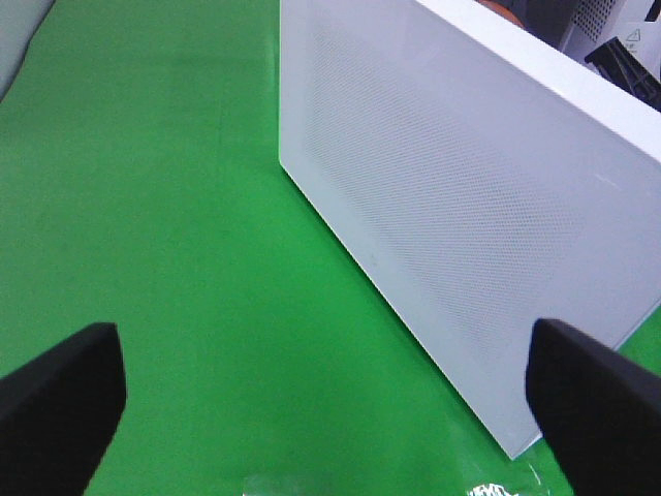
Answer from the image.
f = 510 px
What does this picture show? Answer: A wrist camera looks down at a green surface with a large white or light grey box-like object with a finely textured side, while two dark gripper fingers show at the left and right edges.
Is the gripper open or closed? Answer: It's open.
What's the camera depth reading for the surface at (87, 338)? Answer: 10.6 centimetres
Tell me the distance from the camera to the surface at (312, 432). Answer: 37.2 centimetres
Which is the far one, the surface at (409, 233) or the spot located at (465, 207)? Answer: The surface at (409, 233)
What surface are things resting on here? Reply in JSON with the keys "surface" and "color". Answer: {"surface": "flat, smooth-looking surface", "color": "green"}
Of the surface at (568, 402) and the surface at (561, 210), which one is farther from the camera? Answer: The surface at (561, 210)
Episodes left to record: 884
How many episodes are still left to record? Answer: 884 episodes
